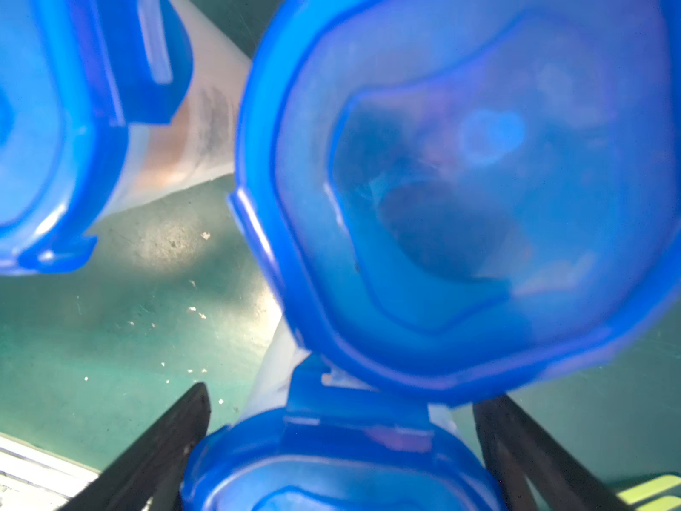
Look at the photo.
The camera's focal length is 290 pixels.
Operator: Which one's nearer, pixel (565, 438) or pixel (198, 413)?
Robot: Pixel (198, 413).
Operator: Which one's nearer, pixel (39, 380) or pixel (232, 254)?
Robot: Pixel (232, 254).
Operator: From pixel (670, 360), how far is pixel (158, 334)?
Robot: Approximately 16.1 inches.
